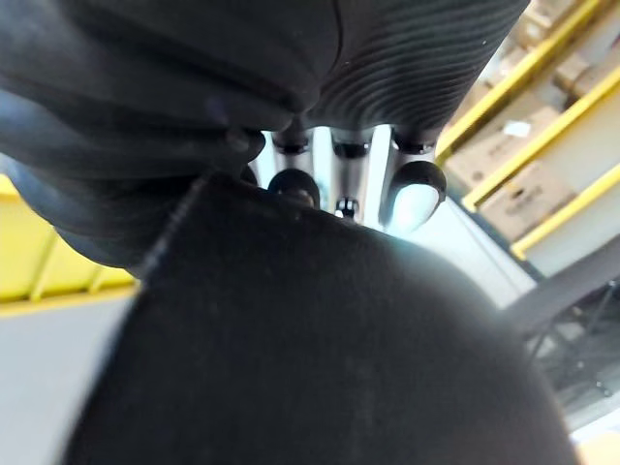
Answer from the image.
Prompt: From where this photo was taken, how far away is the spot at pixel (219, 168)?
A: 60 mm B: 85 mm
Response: A

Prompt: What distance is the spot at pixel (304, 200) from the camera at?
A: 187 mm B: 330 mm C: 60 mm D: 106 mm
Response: D

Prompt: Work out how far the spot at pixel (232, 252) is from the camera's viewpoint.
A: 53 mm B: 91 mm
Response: A

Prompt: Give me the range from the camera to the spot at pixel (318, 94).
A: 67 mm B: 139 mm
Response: A

